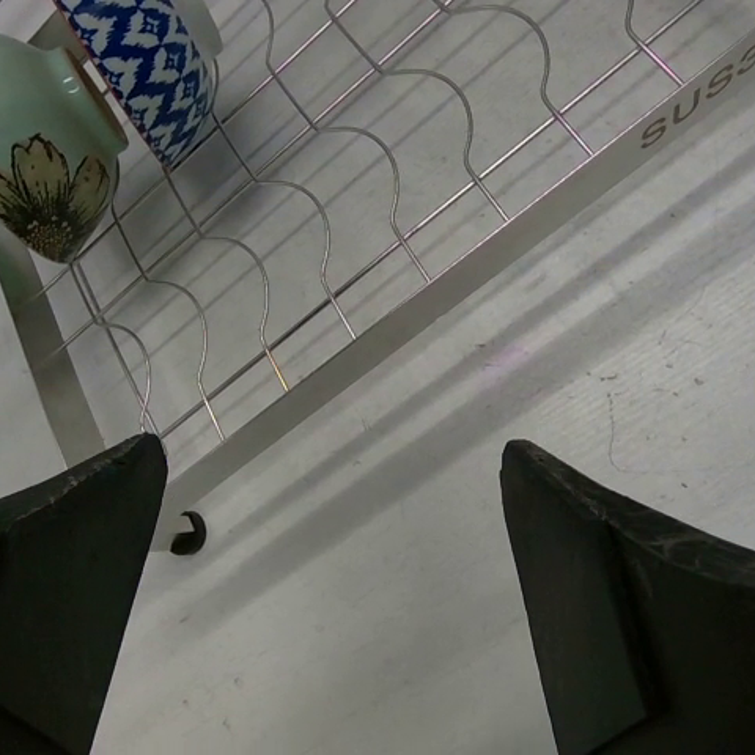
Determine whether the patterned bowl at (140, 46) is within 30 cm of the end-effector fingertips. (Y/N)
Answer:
Y
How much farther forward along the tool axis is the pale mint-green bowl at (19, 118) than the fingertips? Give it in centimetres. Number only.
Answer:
17.5
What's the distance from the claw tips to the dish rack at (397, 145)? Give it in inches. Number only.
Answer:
8.9
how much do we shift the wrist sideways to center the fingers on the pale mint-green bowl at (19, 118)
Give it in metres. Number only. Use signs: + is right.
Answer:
-0.140
